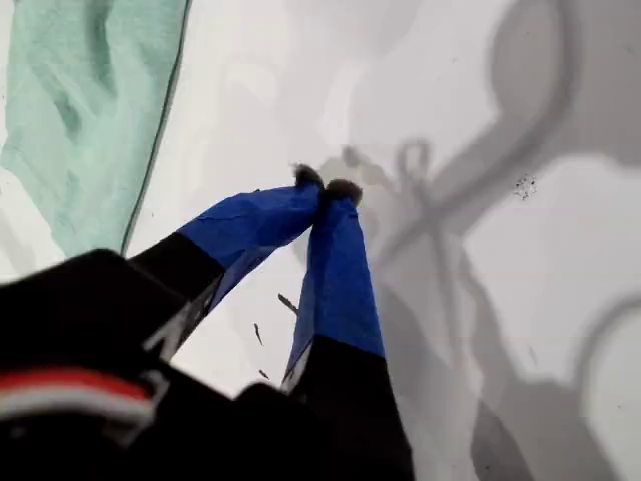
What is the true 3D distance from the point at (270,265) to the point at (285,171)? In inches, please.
2.0 inches.
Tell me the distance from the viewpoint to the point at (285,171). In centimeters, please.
22.2 centimeters.
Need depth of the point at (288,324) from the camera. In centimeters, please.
24.2 centimeters.
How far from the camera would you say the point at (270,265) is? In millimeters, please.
246 millimeters.
